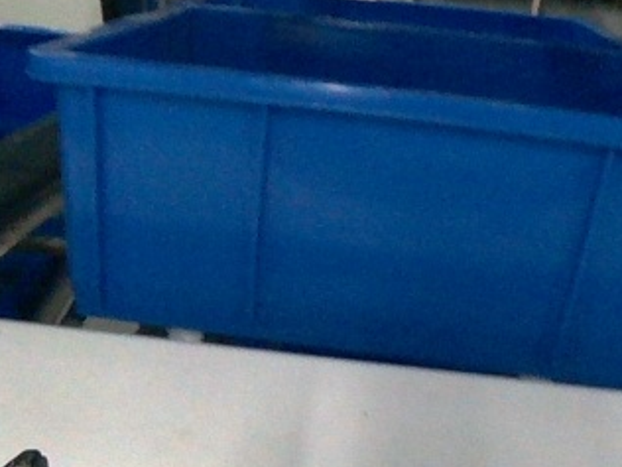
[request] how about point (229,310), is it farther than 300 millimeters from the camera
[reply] Yes
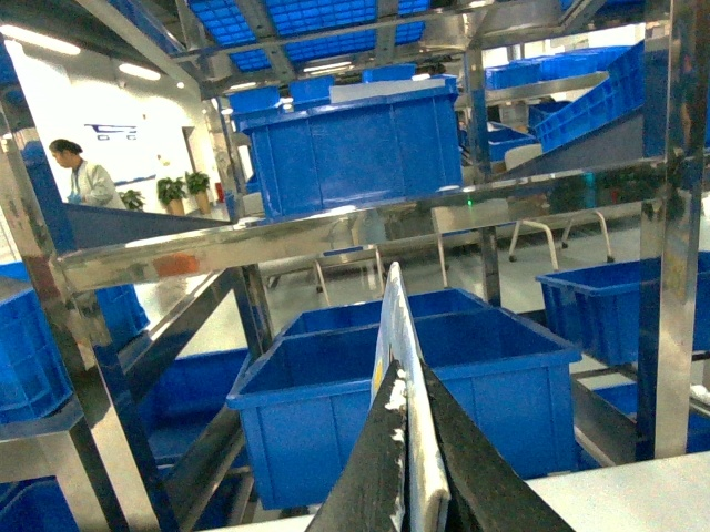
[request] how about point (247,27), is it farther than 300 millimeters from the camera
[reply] Yes
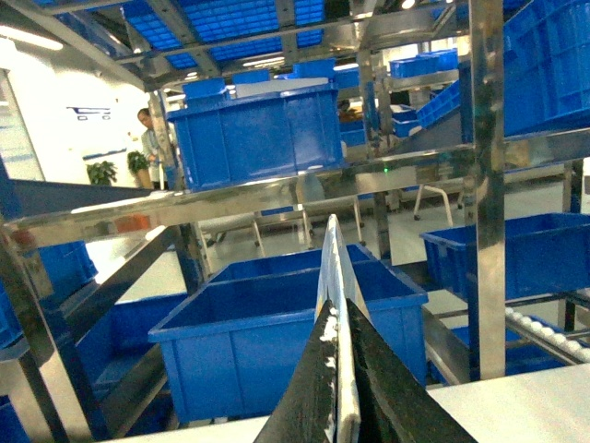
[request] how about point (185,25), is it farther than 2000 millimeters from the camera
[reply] No
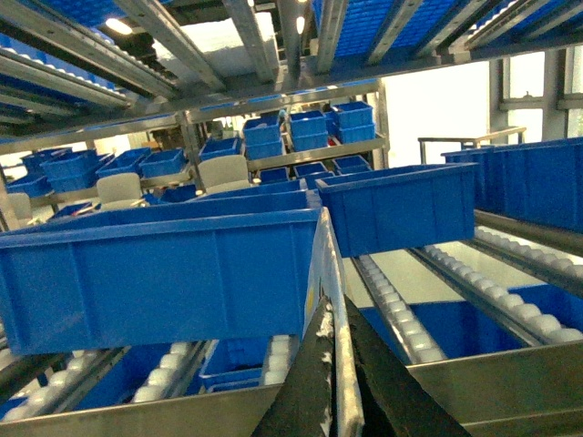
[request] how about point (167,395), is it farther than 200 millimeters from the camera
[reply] Yes
